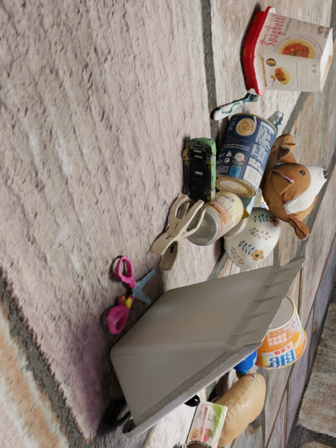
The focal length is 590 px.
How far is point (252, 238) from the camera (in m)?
0.972
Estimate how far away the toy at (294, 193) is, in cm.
100.4
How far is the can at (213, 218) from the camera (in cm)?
84.7
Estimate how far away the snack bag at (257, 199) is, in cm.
97.7
